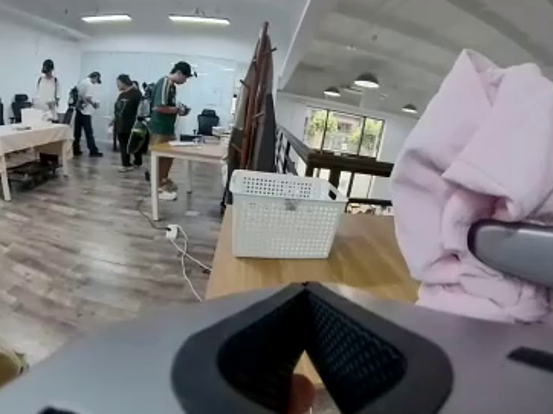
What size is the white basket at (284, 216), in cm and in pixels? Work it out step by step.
Real size ~ 30.3 cm
Edges: (234, 213), (341, 213)
Size in pixels = 341 - 234 = 107 px
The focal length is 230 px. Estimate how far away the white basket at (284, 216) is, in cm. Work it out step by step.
Distance from the camera = focal length * real size / size in pixels = 230 * 30.3 / 107 = 65.1 cm
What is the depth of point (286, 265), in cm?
65.0
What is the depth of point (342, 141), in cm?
603.9
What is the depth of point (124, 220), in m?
1.895
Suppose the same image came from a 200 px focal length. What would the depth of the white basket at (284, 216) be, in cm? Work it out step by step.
Distance from the camera = focal length * real size / size in pixels = 200 * 30.3 / 107 = 56.6 cm
